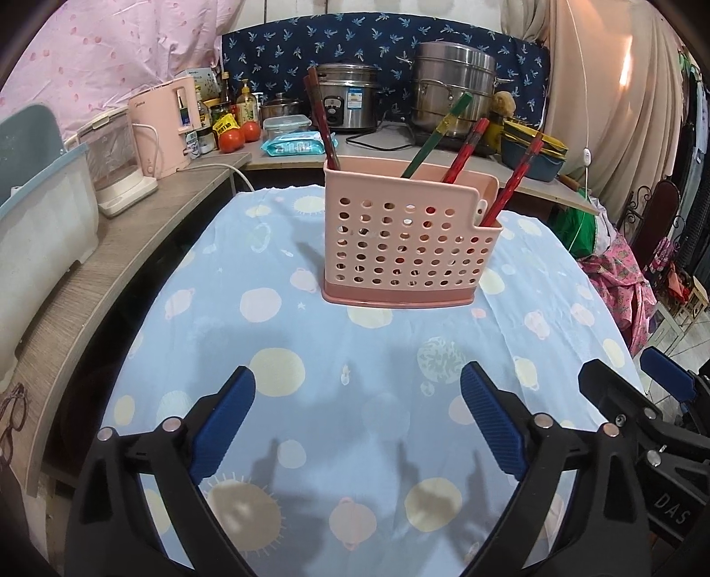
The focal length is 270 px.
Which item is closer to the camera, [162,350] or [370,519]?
[370,519]

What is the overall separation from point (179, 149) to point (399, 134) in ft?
2.39

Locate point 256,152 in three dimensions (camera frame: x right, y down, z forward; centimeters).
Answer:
(-28.7, -39.0, 68.3)

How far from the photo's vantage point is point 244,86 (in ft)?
2.56

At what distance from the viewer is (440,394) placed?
0.23 m

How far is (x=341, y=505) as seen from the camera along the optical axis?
0.16 metres

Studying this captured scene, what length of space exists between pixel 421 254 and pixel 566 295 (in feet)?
0.92

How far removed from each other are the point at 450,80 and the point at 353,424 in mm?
876

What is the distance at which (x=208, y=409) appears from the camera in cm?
7.1

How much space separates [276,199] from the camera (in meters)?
0.48

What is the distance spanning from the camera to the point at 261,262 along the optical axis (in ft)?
1.12

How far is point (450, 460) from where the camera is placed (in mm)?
184

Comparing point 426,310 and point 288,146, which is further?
point 288,146

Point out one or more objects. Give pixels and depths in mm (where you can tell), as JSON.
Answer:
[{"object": "pink perforated utensil holder", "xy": [406, 247], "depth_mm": 255}, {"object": "plastic bin", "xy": [40, 213]}, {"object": "blue spotted tablecloth", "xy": [311, 355], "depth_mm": 253}, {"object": "pink kettle", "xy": [162, 129], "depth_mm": 445}, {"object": "wooden counter", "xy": [111, 266]}]

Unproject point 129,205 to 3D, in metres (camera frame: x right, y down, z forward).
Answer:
(-0.466, -0.169, 0.399)

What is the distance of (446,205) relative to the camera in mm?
225

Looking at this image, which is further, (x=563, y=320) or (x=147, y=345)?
(x=563, y=320)

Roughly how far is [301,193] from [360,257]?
0.963 ft
